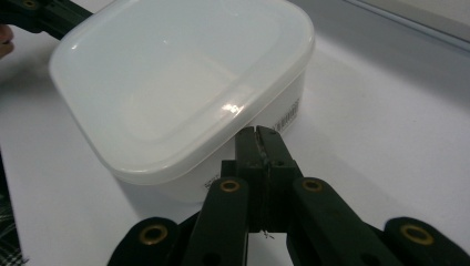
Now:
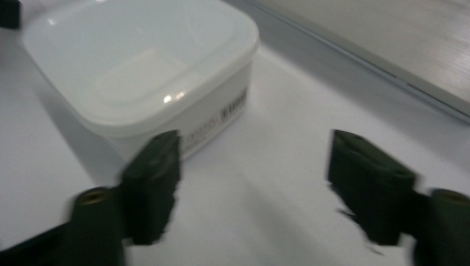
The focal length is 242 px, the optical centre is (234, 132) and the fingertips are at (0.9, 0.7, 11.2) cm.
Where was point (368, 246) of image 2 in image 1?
out of view
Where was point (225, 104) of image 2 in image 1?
[277, 118]
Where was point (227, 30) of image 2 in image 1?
[275, 28]
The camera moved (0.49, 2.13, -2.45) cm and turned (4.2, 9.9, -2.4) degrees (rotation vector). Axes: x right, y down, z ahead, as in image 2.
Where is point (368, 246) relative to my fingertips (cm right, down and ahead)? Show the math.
Match in image 1: out of view, so can't triangulate
Depth ~ 13.6 cm
Right of the camera = (x - centre x) * depth / focal length = (368 - 234) * 13.6 / 242 = 7.5 cm
Down from the camera = (y - centre y) * depth / focal length = (246 - 132) * 13.6 / 242 = 6.4 cm
Offset = (right, down, depth) - fingertips = (7.5, 6.4, 13.6) - (0.9, 0.7, 11.2) = (6.6, 5.7, 2.4) cm
Between the fingers? no
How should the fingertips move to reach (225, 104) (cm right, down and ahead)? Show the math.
Match in image 1: (277, 118)
Lens distortion: small
Corrected for the turn = (277, 118) rotated by (-4.2, -9.9, 2.4) degrees = (235, 137)
Shift in y = 137 - 104 = 33 px
Pixels from centre = 137 - 132 = 5 px
Depth = (focal length * move down - pixels from centre * move ahead) / shift = (242 * 2.13 - 5 * (-2.45)) / 33 = (515.46 - (-12.25)) / 33 = 527.71 / 33 = 16.0 cm
Right of the camera = (x - centre x) * depth / focal length = (225 - 234) * 16.0 / 242 = -0.6 cm
Down from the camera = (y - centre y) * depth / focal length = (104 - 132) * 16.0 / 242 = -1.9 cm
Offset = (right, down, depth) - fingertips = (-0.6, -1.9, 16.0) - (0.9, 0.7, 11.2) = (-1.5, -2.6, 4.8) cm
Between the fingers? no
